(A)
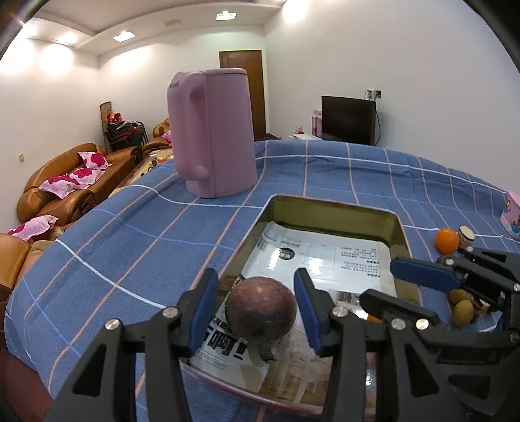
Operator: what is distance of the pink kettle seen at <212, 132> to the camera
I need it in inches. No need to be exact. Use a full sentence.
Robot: From the viewpoint of this photo, the pink kettle seen at <212, 132> is 11in away.
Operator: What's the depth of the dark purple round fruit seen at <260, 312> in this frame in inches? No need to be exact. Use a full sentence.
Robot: In camera coordinates, the dark purple round fruit seen at <260, 312> has a depth of 4in.
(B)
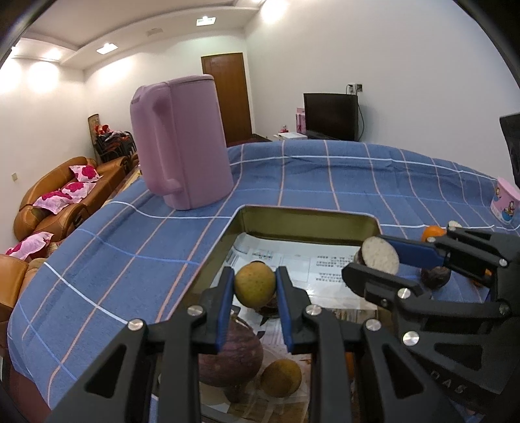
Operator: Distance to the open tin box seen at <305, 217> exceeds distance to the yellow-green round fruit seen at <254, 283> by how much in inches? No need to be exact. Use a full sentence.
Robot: Relative to the yellow-green round fruit seen at <254, 283>, the open tin box seen at <305, 217> is further back by 4in.
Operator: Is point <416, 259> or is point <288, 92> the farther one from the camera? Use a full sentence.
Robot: Of point <416, 259> and point <288, 92>, the more remote from the camera is point <288, 92>.
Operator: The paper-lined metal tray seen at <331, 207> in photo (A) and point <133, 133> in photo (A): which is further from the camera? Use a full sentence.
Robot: Comparing the paper-lined metal tray seen at <331, 207> in photo (A) with point <133, 133> in photo (A), the object at greater depth is point <133, 133> in photo (A).
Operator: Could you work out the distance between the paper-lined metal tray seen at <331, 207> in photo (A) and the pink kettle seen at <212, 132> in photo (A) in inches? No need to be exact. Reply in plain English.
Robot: Straight-line distance, the paper-lined metal tray seen at <331, 207> in photo (A) to the pink kettle seen at <212, 132> in photo (A): 8in.
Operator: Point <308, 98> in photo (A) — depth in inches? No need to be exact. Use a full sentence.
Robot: The estimated depth of point <308, 98> in photo (A) from the camera is 97in.
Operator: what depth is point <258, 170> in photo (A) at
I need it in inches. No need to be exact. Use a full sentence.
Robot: The estimated depth of point <258, 170> in photo (A) from the camera is 17in.
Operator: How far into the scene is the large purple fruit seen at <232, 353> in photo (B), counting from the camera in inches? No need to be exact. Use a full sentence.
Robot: From where the picture was taken, the large purple fruit seen at <232, 353> in photo (B) is about 4in away.
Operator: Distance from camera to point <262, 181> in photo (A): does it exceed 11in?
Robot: Yep
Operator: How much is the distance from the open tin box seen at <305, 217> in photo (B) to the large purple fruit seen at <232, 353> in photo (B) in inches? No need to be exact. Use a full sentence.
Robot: The distance from the open tin box seen at <305, 217> in photo (B) to the large purple fruit seen at <232, 353> in photo (B) is 6in.
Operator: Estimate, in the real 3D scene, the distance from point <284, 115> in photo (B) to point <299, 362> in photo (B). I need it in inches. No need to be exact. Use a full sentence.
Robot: Taking depth into account, point <284, 115> in photo (B) and point <299, 362> in photo (B) are 124in apart.
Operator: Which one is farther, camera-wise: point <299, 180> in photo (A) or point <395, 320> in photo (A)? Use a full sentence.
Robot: Checking point <299, 180> in photo (A) against point <395, 320> in photo (A), the farther from the camera turns out to be point <299, 180> in photo (A).
